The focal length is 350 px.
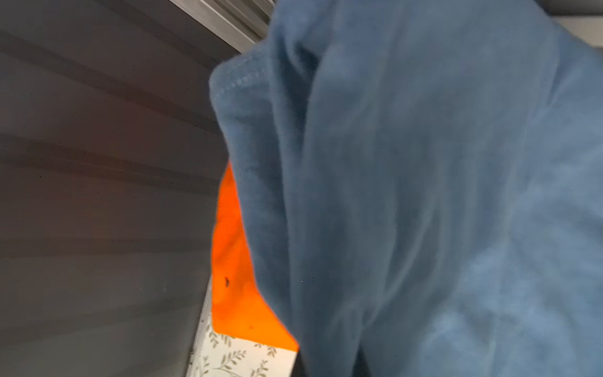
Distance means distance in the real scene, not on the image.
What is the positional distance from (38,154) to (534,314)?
0.307m

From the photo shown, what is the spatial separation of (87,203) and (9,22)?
0.124m

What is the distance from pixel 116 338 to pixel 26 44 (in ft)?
0.758

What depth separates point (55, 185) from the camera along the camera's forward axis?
0.264m

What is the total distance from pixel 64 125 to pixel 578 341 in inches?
12.98

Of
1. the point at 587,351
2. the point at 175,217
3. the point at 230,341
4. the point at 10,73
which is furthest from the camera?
the point at 175,217

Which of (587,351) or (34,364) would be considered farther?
(34,364)

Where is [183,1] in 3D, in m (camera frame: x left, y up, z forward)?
(0.105, 0.159, 0.314)

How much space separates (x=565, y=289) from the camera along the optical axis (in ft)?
0.510

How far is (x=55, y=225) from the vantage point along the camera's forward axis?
0.887ft

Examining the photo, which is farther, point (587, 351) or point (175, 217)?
point (175, 217)

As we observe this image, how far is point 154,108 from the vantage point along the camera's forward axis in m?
0.315

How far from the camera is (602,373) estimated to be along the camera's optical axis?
0.535ft

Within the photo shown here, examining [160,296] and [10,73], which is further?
[160,296]

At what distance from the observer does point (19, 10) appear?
0.224m

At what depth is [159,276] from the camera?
357 mm

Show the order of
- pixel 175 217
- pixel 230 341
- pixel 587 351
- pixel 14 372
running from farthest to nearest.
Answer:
pixel 175 217
pixel 230 341
pixel 14 372
pixel 587 351

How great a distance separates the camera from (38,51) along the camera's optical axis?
0.776 feet

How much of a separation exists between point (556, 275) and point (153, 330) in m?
0.345

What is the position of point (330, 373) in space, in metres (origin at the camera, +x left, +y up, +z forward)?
(-0.007, -0.037, 0.079)

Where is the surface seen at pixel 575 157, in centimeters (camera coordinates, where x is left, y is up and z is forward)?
(-12.3, 1.3, 14.8)

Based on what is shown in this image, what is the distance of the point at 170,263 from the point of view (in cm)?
36.6

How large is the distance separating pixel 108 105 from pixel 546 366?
1.052 ft
